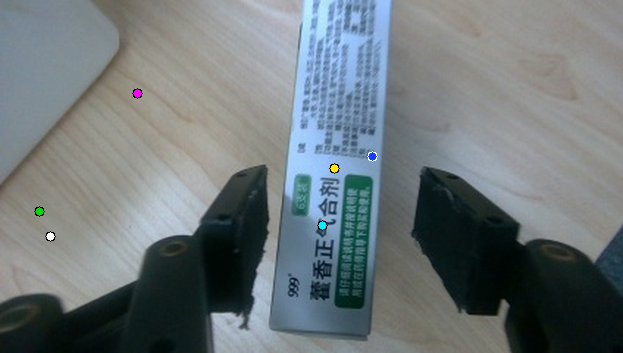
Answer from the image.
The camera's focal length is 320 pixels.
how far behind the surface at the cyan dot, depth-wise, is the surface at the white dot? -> around 0.094 metres
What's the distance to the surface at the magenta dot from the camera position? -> around 0.192 metres
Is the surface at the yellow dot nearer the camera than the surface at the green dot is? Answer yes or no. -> yes
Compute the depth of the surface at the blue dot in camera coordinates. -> around 0.091 metres
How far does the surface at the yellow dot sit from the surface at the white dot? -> around 0.185 metres
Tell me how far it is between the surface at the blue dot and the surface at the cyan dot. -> around 0.024 metres
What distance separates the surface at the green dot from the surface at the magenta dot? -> around 0.089 metres
